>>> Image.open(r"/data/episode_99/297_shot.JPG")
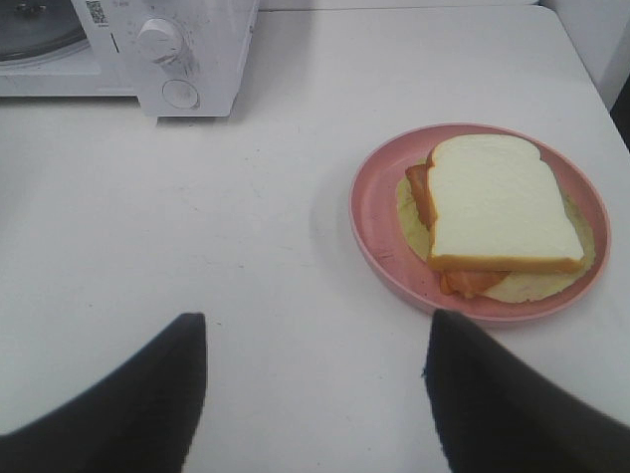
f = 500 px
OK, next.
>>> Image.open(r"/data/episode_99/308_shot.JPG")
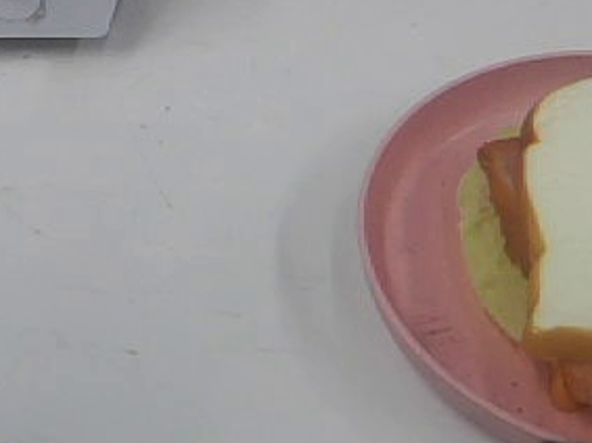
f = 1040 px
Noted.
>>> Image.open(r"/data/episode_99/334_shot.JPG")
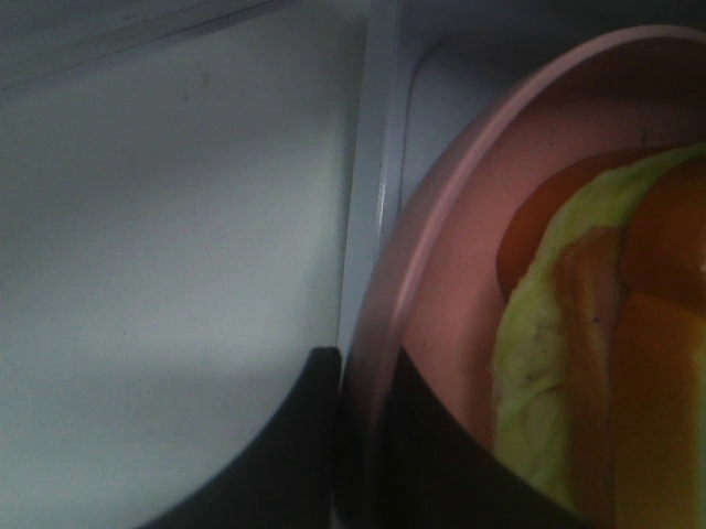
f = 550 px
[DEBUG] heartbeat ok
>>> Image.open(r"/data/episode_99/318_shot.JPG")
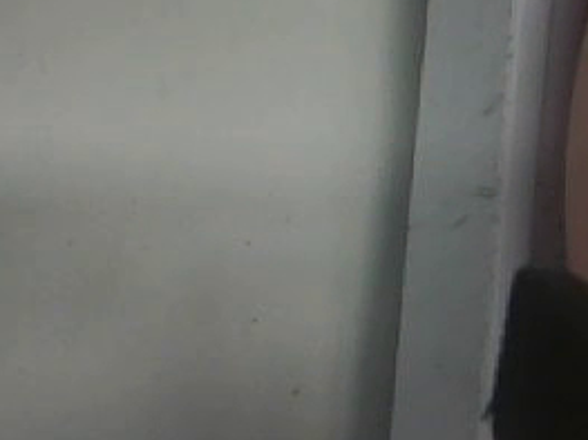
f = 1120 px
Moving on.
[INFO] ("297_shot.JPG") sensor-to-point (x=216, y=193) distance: 478 millimetres
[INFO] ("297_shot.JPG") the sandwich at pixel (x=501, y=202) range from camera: 385 millimetres
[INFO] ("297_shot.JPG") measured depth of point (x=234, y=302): 404 millimetres
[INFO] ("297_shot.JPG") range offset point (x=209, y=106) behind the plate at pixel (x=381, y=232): 85 millimetres
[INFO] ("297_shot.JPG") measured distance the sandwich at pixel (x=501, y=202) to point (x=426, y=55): 299 millimetres
